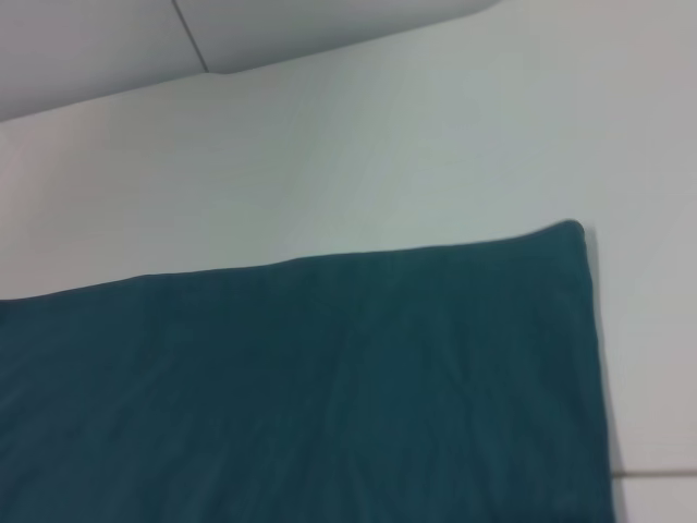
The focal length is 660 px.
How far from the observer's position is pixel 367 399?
40.3 cm

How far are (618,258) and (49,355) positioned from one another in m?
0.438

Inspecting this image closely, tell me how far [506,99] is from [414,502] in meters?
0.393

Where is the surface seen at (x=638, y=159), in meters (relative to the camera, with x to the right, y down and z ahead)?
(0.206, -0.076, 0.484)

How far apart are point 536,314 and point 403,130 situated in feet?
0.905

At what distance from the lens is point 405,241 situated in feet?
1.648

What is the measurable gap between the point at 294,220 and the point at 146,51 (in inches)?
18.53

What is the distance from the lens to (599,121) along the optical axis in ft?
1.749

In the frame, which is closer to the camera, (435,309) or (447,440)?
(447,440)

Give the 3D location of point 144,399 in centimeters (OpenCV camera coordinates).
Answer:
(-14.8, 9.5, 46.7)

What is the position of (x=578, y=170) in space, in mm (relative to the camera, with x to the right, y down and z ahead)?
(167, -70, 497)

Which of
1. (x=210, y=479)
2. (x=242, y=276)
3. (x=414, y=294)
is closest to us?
(x=210, y=479)

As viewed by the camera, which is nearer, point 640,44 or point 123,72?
point 640,44

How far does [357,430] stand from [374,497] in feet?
0.145

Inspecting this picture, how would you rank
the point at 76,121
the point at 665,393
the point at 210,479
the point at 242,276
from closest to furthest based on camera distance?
the point at 665,393
the point at 210,479
the point at 242,276
the point at 76,121

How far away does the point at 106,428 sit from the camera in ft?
1.502

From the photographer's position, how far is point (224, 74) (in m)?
0.881

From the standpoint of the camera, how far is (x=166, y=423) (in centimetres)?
44.3

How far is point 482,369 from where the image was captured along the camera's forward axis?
15.39 inches

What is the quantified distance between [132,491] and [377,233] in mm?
252

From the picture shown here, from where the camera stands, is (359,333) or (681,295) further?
(359,333)

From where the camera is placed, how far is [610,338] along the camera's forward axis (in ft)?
1.243

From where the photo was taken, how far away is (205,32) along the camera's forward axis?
85.7cm
